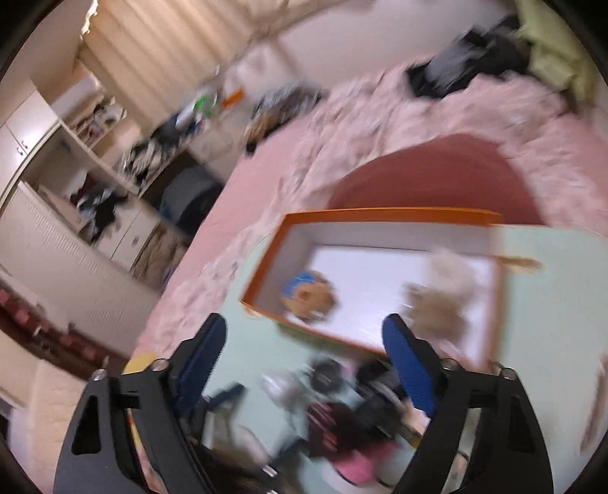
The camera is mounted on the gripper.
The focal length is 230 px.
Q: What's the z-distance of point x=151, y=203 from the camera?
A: around 5.4 ft
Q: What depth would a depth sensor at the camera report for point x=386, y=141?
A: around 1.8 ft
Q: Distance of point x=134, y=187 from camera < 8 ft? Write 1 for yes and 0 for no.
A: 1
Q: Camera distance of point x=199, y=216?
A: around 5.7 ft
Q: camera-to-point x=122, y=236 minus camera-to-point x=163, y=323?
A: around 2.5 ft
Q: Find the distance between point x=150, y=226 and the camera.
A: around 5.5 ft
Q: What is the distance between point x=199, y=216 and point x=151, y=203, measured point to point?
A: around 1.5 ft
